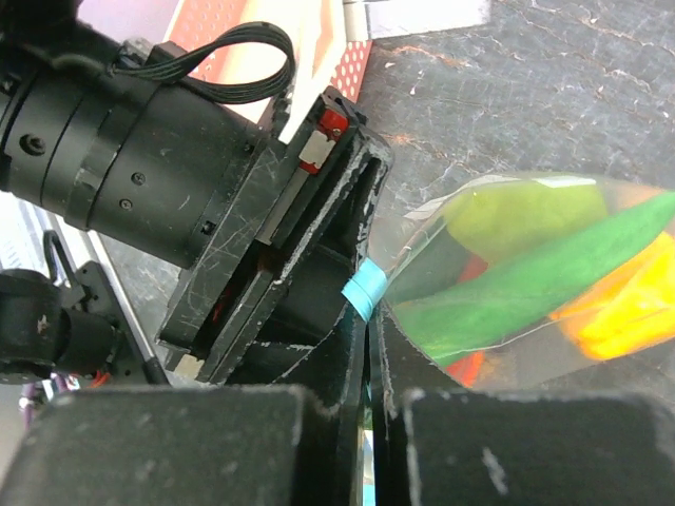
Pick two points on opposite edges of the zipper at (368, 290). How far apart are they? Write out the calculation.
Real size ≈ 1.0 cm
Endpoints: (351, 278), (379, 298)
Size in pixels = √((379 - 351)² + (298 - 278)²) = 34 px
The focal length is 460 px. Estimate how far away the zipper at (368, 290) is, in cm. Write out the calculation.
Depth = focal length × real size / size in pixels = 460 × 1.0 / 34 = 13.5 cm
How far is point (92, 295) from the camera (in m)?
0.501
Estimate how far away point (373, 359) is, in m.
0.094
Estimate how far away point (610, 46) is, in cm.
42.8
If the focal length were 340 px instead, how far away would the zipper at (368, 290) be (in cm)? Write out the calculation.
Depth = focal length × real size / size in pixels = 340 × 1.0 / 34 = 10.0 cm
